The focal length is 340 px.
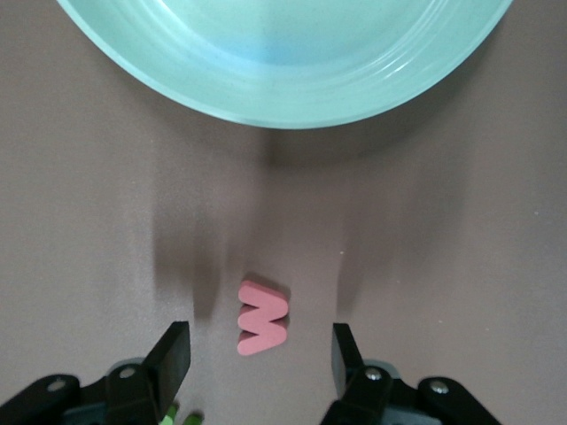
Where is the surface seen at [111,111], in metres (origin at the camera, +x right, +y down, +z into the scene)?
(-0.078, -0.046, 0.152)

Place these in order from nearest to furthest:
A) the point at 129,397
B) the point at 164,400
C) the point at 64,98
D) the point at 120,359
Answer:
the point at 129,397, the point at 164,400, the point at 64,98, the point at 120,359

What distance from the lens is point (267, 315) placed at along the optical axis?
170mm

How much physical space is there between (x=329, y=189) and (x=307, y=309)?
6.2 centimetres

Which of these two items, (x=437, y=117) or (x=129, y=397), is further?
(x=437, y=117)

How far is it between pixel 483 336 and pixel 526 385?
0.140ft

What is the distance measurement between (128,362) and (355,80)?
0.548 ft

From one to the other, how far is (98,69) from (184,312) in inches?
4.67

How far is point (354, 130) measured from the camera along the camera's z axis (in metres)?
0.16

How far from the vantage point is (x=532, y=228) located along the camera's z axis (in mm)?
177

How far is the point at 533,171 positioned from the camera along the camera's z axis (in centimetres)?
17.2

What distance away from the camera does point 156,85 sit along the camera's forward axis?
4.95 inches

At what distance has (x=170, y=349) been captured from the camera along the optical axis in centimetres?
13.1

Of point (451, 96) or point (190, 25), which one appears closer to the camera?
point (190, 25)

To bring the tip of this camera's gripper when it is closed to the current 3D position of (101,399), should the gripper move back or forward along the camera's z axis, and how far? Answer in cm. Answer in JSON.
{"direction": "back", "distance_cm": 5.8}

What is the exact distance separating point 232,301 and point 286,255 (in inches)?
1.41

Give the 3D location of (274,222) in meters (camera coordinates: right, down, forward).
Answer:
(-0.006, 0.004, 0.166)

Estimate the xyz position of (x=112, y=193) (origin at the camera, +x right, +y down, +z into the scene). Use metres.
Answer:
(-0.080, -0.009, 0.158)

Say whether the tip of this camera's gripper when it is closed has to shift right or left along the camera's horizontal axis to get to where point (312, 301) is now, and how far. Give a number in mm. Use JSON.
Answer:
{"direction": "right", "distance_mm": 24}

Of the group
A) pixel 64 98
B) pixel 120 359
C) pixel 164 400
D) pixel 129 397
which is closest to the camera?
pixel 129 397

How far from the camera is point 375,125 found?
0.16 m

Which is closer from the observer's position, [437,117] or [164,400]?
[164,400]

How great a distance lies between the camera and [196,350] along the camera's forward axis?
0.571 ft

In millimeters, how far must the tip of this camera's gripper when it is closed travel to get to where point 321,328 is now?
32

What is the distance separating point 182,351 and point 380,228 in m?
0.11

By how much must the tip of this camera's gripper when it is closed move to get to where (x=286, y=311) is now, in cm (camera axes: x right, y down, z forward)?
(1.1, -1.1, 0.6)

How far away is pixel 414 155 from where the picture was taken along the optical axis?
16.6 centimetres
